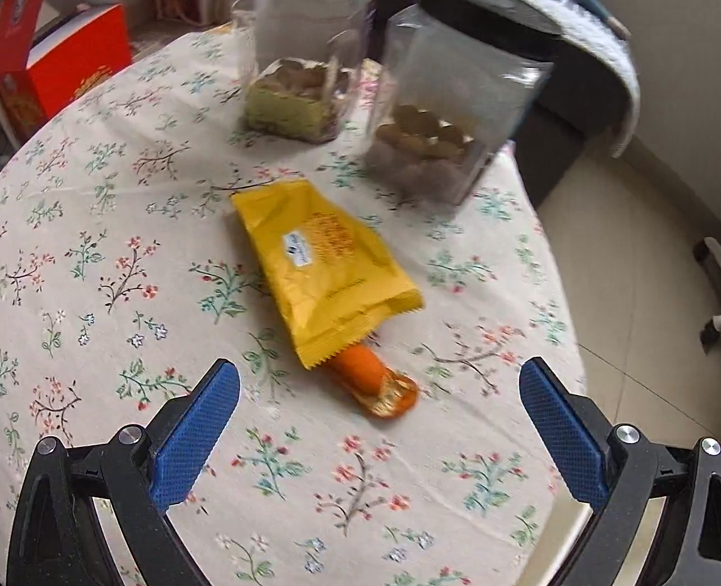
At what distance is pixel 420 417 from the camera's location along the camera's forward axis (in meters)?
0.189

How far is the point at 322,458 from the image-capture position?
17.3 centimetres

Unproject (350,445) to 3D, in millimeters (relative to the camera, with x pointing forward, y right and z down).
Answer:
(178, -7, 84)

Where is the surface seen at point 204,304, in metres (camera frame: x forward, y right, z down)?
(0.198, -0.096, 0.008)

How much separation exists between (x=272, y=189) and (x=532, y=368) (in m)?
0.195

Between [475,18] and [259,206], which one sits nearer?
[475,18]

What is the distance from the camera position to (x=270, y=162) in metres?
0.246

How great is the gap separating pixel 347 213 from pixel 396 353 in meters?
0.101

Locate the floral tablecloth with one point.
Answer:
[73, 266]

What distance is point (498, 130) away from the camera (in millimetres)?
180

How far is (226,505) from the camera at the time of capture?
0.153 metres

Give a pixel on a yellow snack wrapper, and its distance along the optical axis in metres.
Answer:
(326, 271), 0.192 metres

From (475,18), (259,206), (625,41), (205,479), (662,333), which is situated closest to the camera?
(475,18)

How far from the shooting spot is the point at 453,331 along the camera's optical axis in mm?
214

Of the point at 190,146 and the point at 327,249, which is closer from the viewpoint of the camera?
the point at 327,249

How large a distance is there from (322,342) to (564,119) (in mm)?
448

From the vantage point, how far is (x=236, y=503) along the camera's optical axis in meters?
0.155

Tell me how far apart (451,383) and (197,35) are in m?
0.489

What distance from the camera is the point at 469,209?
0.840 ft
